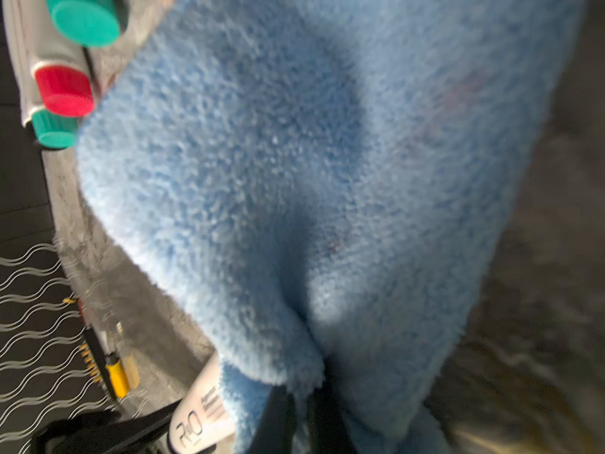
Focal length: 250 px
Depth check: which is nearer the camera, pixel (534, 425) or the tube at (196, 416)?
Answer:
Pixel (534, 425).
Depth check: which is nearer the camera, pixel (33, 150) or pixel (30, 47)?
Answer:
Pixel (30, 47).
Depth check: which is nearer the camera, pixel (537, 341) or pixel (59, 290)?
Answer:
Pixel (537, 341).
Checking: how far is pixel (449, 363) from my camera right now, in mm?
Answer:
77 mm.
How far from the camera would you say pixel (497, 319) is, in mm?
Answer:
66 mm.
The tube at (196, 416) to pixel (59, 290), how far, in mm?
Answer:
709 mm.
